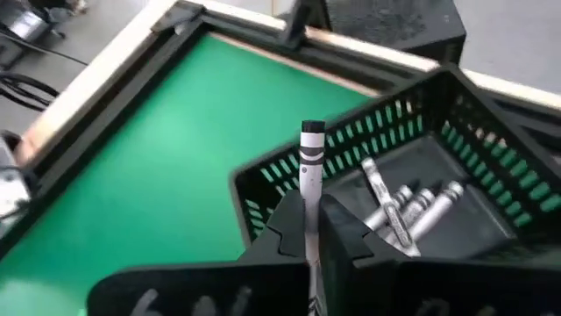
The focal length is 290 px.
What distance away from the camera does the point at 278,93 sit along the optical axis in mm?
279

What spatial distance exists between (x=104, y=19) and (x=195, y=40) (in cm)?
281.8

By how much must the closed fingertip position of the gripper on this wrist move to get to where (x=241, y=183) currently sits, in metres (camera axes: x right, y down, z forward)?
(-0.038, -0.002, 0.080)

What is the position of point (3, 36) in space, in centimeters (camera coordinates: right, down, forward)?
(-227.9, -100.0, 229.2)

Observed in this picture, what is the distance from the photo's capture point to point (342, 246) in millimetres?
66

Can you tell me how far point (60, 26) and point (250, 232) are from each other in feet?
11.794

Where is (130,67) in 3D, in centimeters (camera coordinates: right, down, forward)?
(-20.0, -12.0, 36.7)

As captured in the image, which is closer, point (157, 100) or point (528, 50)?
point (157, 100)

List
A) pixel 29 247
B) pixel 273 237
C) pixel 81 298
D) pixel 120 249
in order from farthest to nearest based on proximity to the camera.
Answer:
pixel 29 247
pixel 120 249
pixel 273 237
pixel 81 298

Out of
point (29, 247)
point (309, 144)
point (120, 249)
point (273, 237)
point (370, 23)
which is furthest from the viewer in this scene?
point (370, 23)

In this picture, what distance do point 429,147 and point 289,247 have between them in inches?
6.81

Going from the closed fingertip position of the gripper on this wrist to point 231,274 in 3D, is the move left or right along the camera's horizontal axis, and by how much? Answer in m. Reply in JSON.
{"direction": "left", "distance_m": 0.017}

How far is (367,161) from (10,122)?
9.069 feet

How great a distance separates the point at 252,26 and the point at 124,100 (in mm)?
177

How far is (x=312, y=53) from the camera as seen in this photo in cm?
27.4

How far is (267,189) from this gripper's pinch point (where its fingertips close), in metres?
0.097

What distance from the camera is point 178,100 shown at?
326 mm

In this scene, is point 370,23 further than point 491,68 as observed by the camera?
No

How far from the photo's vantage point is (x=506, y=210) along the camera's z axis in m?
0.160

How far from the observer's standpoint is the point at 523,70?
1.084 metres

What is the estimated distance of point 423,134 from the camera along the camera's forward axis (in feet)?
0.667

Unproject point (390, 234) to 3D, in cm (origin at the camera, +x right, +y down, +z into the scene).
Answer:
(6.8, 4.8, 17.8)

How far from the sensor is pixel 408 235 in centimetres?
16.7

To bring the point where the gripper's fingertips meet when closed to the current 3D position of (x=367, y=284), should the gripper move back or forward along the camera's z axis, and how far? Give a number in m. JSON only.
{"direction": "back", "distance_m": 0.057}

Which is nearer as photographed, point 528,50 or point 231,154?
point 231,154

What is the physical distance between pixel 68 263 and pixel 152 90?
0.207 metres

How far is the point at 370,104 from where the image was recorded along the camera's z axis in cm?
17.9
